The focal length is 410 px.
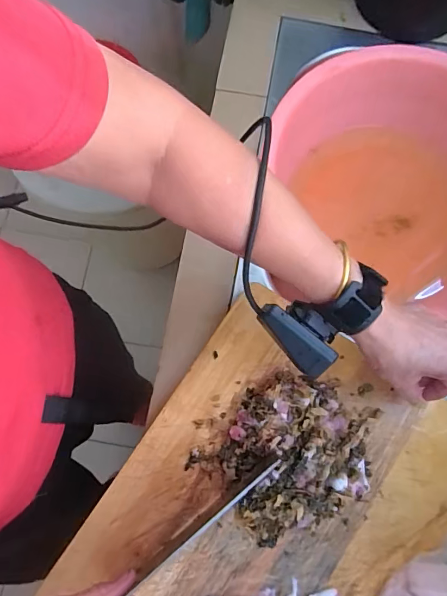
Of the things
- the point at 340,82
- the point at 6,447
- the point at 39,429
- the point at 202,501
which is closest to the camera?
the point at 6,447

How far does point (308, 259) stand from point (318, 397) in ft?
0.541

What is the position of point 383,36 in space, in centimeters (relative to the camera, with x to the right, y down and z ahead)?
(21.1, -33.8, 55.5)

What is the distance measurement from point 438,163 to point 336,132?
150 millimetres

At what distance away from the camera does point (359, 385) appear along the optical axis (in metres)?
0.404

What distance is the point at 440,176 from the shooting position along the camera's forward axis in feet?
1.904

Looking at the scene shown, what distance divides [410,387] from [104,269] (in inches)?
40.70

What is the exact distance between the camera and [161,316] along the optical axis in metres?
1.242

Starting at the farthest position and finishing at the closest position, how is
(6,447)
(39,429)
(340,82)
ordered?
(340,82)
(39,429)
(6,447)

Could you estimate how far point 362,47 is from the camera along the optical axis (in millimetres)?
543

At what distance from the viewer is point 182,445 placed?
389mm

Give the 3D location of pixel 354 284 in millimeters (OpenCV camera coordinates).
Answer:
(96, -8, 294)

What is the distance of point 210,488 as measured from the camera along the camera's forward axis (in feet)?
1.234

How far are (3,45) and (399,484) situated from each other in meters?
0.434

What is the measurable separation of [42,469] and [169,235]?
0.920 m

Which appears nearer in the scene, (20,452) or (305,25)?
(20,452)

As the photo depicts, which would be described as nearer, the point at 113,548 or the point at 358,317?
the point at 358,317

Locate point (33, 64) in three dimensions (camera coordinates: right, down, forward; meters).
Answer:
(-0.081, -0.099, 0.189)

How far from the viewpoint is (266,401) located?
37.9cm

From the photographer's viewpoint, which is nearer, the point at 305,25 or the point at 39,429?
the point at 39,429

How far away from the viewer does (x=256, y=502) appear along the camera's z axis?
0.363m

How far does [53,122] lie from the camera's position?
0.205 m

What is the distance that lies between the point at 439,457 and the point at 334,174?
0.420 metres
